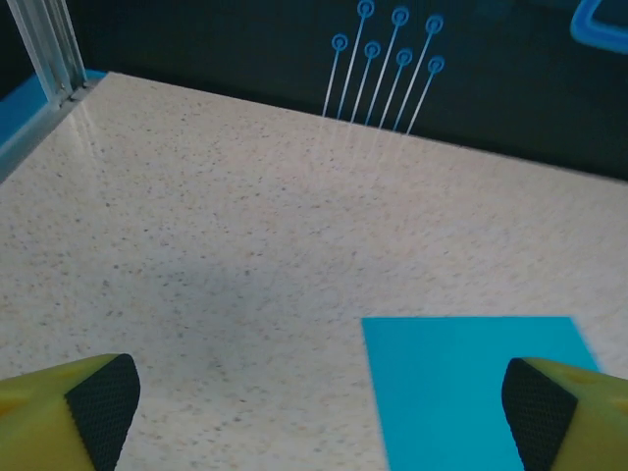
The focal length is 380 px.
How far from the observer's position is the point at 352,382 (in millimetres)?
265

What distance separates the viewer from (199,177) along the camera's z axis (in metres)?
0.369

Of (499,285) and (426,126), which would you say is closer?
(499,285)

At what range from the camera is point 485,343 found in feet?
0.999

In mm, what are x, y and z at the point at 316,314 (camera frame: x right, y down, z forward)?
(2, 61, 294)

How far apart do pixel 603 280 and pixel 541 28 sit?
267 mm

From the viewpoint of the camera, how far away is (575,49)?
16.05 inches

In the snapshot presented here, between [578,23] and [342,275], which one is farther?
[578,23]

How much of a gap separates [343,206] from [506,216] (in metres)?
0.183

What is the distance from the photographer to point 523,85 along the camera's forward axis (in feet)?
1.449

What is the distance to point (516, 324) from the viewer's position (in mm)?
322

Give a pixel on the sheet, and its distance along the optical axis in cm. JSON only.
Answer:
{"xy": [461, 377], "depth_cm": 28.2}

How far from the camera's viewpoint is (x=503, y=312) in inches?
12.90

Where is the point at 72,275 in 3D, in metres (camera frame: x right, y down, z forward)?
(-0.179, 0.030, 0.280)

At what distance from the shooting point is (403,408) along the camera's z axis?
0.852 feet

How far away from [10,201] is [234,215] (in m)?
0.182

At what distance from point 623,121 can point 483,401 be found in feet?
1.339

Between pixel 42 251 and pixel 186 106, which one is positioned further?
pixel 186 106
